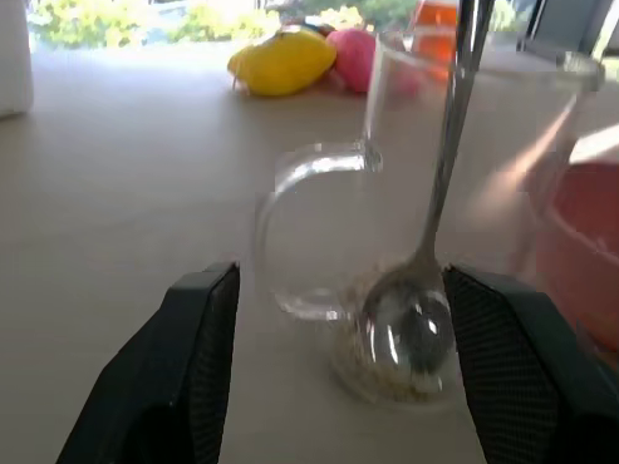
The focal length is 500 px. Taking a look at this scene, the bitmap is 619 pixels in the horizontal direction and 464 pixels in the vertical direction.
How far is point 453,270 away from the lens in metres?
0.103

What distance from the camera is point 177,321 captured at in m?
0.071

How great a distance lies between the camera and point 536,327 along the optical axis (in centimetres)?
7.1

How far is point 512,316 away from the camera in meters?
0.074

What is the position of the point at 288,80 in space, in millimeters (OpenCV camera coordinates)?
(-22, -153, 510)

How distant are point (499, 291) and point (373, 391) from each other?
11.8cm

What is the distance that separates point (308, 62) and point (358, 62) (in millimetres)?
56

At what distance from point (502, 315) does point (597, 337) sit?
17.4 cm

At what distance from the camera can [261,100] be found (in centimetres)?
50.9

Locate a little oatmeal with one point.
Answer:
(386,375)

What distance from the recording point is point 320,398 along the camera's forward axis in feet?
0.598

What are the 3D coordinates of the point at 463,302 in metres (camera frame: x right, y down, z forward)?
(0.030, 0.014, 0.095)

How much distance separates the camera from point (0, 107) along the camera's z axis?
392 mm

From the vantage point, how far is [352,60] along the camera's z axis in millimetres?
526
